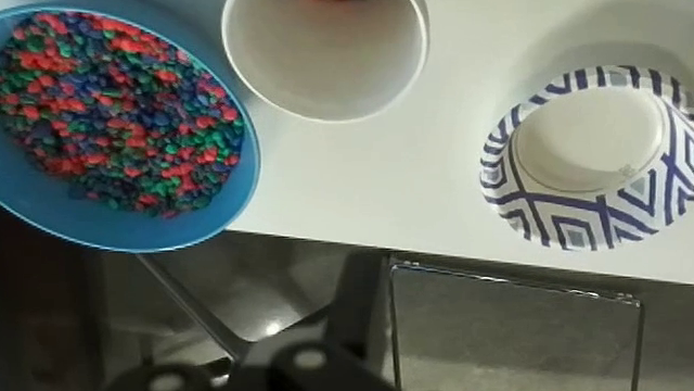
Any bowl in view? (Y/N) Y
which is deeper point <330, 148> or point <570, 328> Point <570, 328>
How far is point <20, 249> from me, looking through this camera? 1210mm
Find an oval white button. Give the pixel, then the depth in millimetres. There isn't an oval white button in this view.
